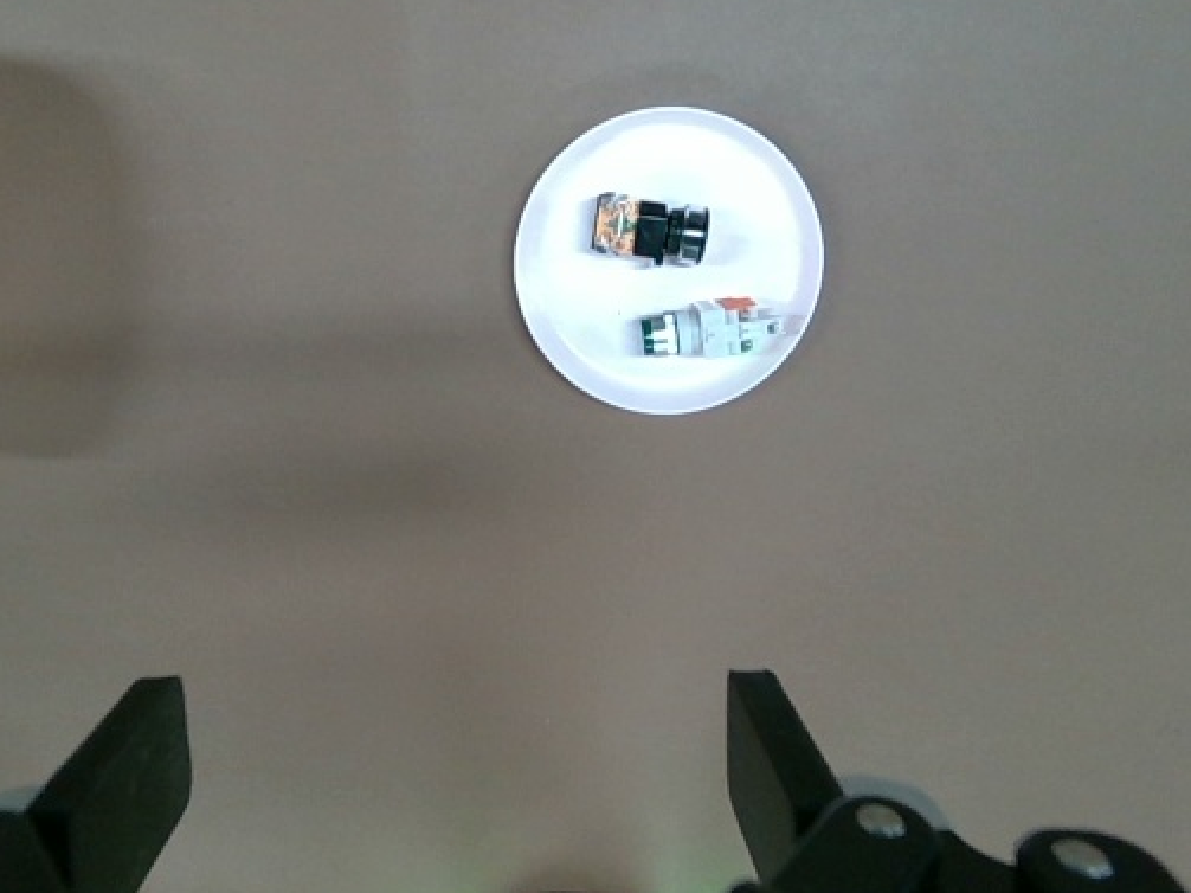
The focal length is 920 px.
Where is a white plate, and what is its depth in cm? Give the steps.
Pixel: (583, 299)
Opposite edges: (559, 370), (778, 150)
Size in pixels = sqrt((778 - 559)^2 + (370 - 150)^2) = 310 px
Physical size ≈ 18.5 cm
Distance from the camera = focal length * physical size / size in pixels = 920 * 18.5 / 310 = 54.9 cm
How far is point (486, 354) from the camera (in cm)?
58.2
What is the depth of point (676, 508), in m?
0.59
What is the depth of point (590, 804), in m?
0.64
